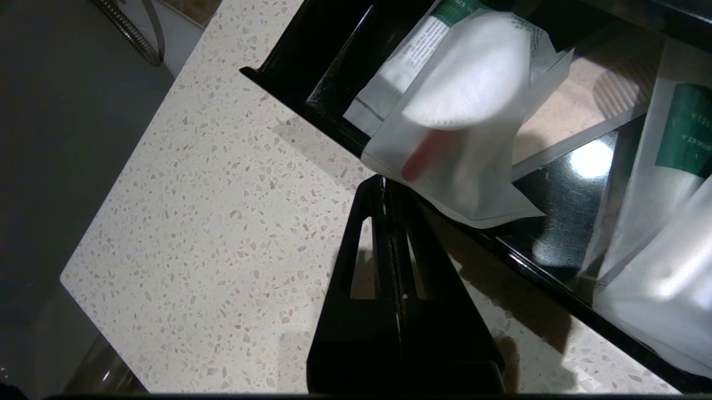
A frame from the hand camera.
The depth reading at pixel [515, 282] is 6.4 in.
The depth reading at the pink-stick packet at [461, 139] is 4.9 in.
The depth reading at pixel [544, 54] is 5.3 in.
